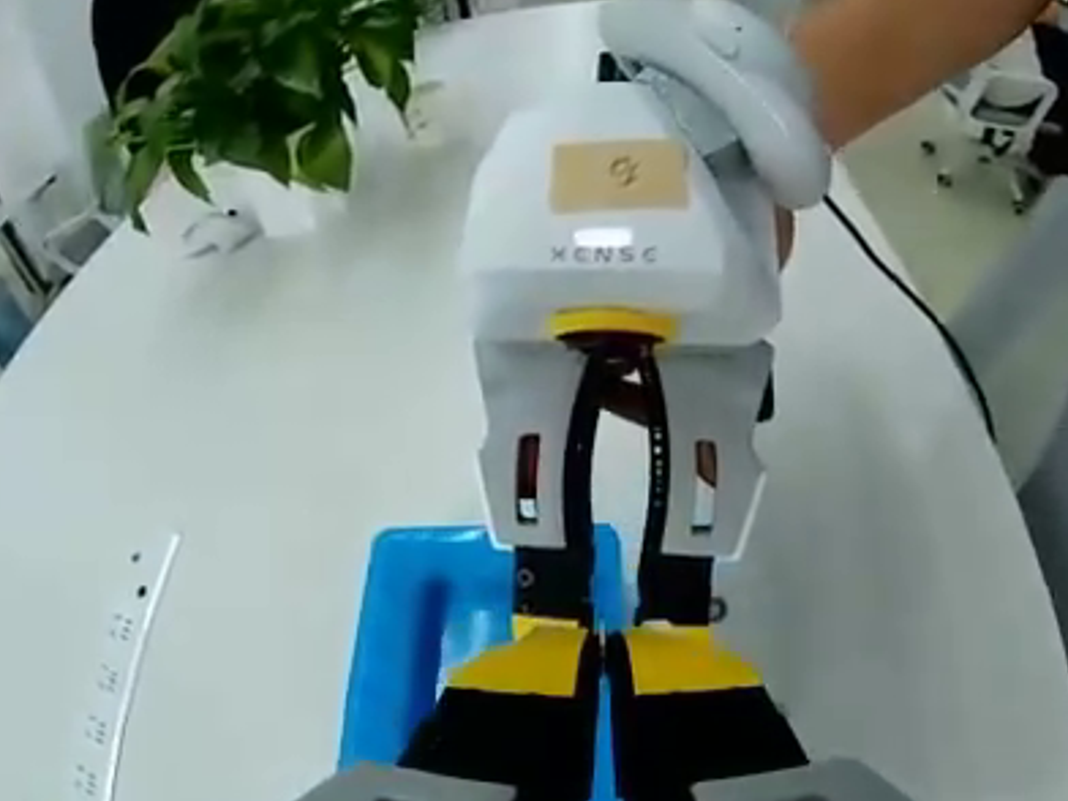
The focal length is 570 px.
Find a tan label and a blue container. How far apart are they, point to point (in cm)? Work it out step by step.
Tan label: pixel (598, 175), depth ≈ 10.1 cm
Blue container: pixel (434, 611), depth ≈ 28.2 cm
Offset across the image ≈ 18.8 cm
Depth offset = 28.2 - 10.1 = 18.1 cm
Distance = √(offset across the image² + depth offset²) = √(18.8² + 18.1²) = 26.1 cm
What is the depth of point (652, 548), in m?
0.157
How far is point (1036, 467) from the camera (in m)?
0.318
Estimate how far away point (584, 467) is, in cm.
16.6
